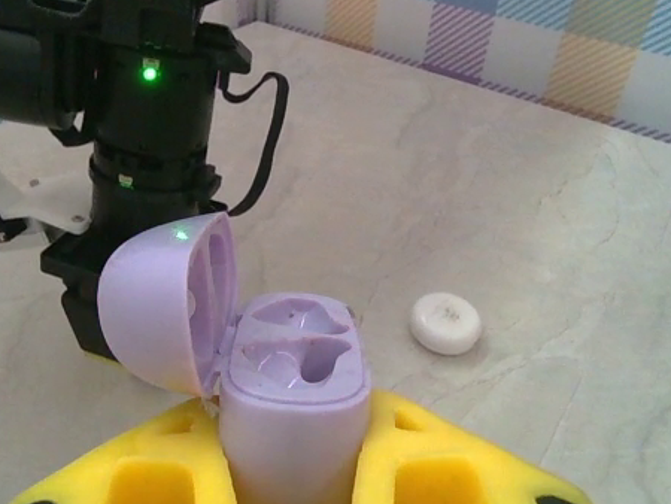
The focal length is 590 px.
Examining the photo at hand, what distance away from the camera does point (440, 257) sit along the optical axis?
49.4 cm

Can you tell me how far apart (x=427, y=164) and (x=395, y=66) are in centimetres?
25.8

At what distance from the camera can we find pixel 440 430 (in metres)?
0.077

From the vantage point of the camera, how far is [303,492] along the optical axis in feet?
0.234

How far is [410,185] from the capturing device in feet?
1.881

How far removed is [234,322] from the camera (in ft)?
0.279

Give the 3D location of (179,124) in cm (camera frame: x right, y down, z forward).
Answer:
(-7.2, -5.9, 26.2)

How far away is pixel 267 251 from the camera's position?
0.483 m

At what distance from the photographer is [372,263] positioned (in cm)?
48.2

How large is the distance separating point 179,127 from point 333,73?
0.540 metres

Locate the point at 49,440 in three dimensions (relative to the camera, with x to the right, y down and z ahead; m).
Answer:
(-0.168, 0.111, 0.338)

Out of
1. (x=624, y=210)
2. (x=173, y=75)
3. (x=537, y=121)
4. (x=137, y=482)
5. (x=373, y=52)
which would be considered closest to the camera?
(x=137, y=482)

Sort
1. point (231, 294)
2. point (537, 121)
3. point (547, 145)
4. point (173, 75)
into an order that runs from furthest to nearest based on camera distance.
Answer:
1. point (537, 121)
2. point (547, 145)
3. point (173, 75)
4. point (231, 294)

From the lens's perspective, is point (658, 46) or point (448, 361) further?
point (658, 46)

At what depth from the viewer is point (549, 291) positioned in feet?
1.557

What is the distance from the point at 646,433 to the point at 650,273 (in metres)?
0.166

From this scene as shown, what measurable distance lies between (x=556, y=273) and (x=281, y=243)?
226mm

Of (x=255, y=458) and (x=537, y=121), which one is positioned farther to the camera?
(x=537, y=121)

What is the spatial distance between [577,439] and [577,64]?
0.532 m

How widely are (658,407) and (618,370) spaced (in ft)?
0.106

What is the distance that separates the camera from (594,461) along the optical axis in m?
0.363

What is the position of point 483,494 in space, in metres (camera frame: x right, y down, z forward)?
(0.015, 0.025, 0.064)

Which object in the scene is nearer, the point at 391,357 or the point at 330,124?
the point at 391,357
